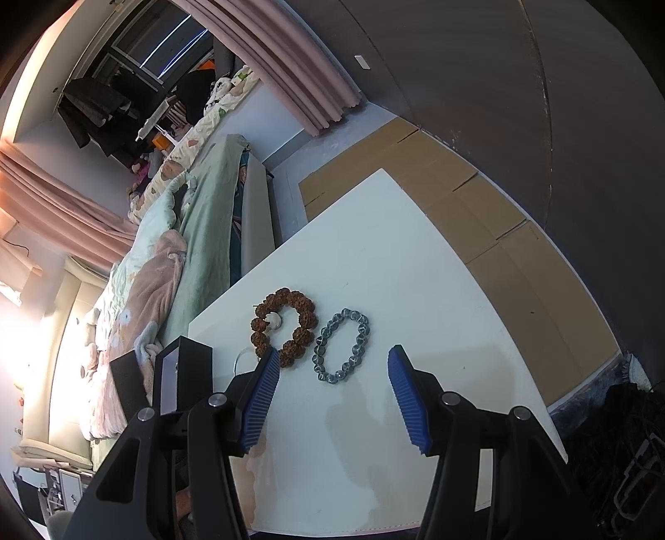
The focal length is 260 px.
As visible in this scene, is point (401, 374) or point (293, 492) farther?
point (293, 492)

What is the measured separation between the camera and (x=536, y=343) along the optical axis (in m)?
0.45

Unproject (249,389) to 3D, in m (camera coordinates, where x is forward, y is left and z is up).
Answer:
(0.083, 0.030, -0.037)

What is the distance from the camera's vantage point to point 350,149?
1233 mm

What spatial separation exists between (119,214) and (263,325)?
2262mm

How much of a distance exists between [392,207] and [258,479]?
343mm

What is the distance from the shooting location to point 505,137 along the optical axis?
1.486 feet

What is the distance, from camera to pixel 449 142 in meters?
0.81

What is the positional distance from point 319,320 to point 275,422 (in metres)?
0.12

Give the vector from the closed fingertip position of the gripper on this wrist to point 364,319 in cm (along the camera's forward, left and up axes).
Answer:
(10.0, -2.8, 0.5)

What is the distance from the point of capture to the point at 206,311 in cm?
42.4

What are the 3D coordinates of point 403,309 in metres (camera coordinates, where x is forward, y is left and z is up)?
(0.216, -0.062, -0.022)

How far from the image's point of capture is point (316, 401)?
226 millimetres

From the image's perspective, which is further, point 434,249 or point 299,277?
point 299,277

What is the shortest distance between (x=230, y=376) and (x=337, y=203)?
27.7 cm

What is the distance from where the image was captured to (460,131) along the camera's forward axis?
0.66 metres

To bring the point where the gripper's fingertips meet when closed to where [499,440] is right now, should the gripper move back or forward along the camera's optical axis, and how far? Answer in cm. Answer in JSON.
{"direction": "back", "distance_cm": 7.2}

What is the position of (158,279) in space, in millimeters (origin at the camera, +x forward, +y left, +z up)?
(600, 488, 13)

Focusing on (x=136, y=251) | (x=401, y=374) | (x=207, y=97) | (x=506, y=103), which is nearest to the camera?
(x=401, y=374)

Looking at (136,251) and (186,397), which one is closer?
(186,397)

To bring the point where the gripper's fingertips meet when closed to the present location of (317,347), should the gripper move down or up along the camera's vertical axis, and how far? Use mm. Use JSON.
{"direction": "down", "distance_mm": 26}

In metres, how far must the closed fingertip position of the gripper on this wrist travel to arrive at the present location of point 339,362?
0.11

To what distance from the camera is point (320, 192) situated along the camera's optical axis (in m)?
1.20

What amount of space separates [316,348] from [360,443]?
0.336 ft

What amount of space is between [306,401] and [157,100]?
293.0 cm

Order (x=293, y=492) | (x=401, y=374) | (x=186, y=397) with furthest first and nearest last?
(x=186, y=397) → (x=293, y=492) → (x=401, y=374)

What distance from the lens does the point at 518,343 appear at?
477 mm
